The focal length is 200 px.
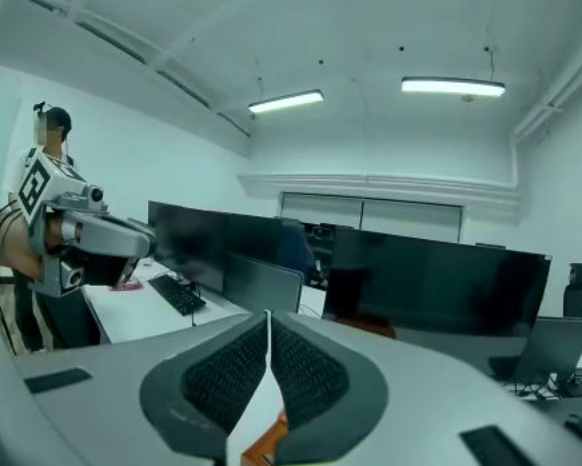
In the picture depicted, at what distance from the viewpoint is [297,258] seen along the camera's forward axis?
1591 mm

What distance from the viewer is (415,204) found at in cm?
331.4

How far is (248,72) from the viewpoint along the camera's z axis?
2622 mm

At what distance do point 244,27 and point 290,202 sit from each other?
3.29 meters

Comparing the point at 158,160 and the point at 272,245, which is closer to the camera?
the point at 272,245

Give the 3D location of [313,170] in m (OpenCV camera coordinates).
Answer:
(0.452, -1.239, 3.904)

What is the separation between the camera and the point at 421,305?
482mm

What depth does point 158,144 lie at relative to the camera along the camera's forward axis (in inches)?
106.90

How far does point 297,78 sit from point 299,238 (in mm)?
2716

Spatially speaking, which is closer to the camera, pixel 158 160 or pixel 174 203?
pixel 158 160

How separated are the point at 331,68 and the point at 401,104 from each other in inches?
57.18

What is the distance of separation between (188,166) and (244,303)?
3.24 meters

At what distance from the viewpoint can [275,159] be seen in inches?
168.53

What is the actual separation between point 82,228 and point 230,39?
124.48 inches

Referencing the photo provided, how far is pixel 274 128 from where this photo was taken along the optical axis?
424.1 cm

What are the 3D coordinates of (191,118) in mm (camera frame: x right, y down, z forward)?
(-1844, -2152, 3159)

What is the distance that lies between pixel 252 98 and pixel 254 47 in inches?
38.55

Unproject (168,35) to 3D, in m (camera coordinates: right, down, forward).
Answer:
(-1.593, -2.665, 1.693)

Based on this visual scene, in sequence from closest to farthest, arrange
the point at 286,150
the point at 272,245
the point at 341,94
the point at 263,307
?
1. the point at 263,307
2. the point at 272,245
3. the point at 341,94
4. the point at 286,150

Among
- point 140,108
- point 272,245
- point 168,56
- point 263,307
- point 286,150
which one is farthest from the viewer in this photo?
point 286,150

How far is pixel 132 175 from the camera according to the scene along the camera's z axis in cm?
244.8

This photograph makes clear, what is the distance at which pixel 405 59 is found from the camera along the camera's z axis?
1924 millimetres

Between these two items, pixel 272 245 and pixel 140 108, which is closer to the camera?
pixel 272 245
